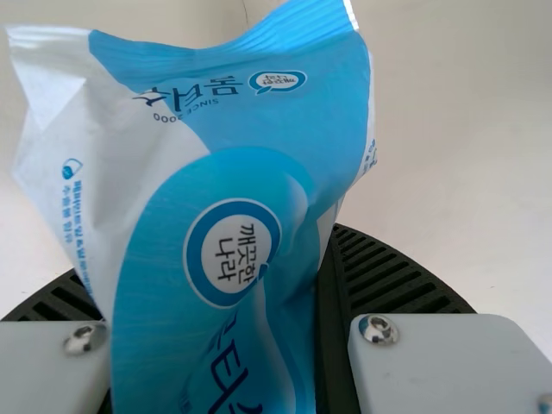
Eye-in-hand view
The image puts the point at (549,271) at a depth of 7 inches.
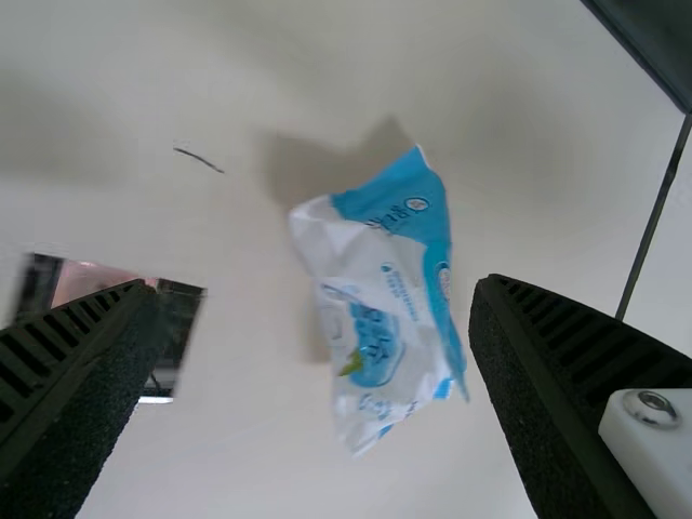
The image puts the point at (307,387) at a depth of 9 inches.
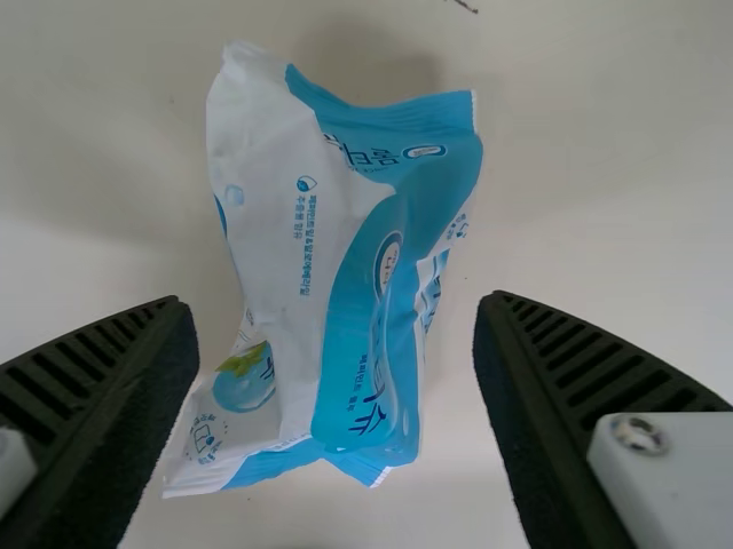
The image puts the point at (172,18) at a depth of 5 inches.
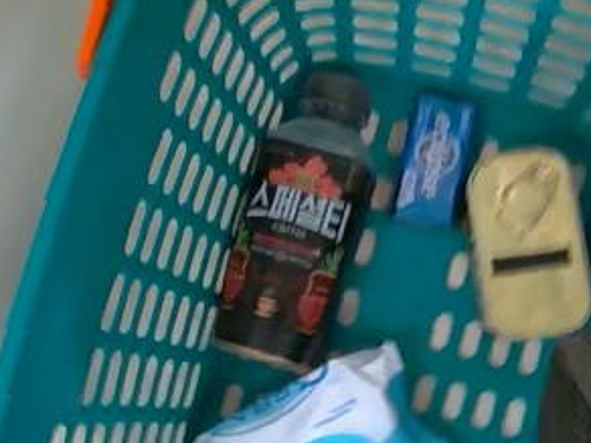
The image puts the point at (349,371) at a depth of 16 inches.
